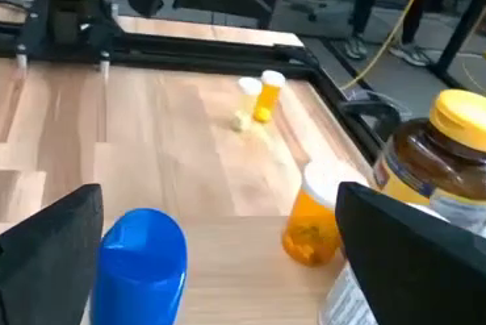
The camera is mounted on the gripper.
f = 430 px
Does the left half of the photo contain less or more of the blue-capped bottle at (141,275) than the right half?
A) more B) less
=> A
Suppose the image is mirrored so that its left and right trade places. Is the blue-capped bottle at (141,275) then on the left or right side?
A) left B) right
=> B
